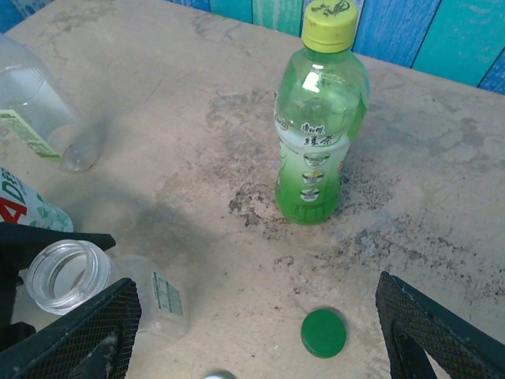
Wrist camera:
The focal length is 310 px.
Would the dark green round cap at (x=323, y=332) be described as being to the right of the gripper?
yes
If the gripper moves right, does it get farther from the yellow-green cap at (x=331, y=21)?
no
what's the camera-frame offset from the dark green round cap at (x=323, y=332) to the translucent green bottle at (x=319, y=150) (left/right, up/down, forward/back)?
17 millimetres left, 156 millimetres up, 59 millimetres back
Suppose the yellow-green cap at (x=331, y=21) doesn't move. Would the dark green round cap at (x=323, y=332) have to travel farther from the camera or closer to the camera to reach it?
closer
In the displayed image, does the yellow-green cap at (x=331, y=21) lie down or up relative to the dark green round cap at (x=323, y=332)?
up
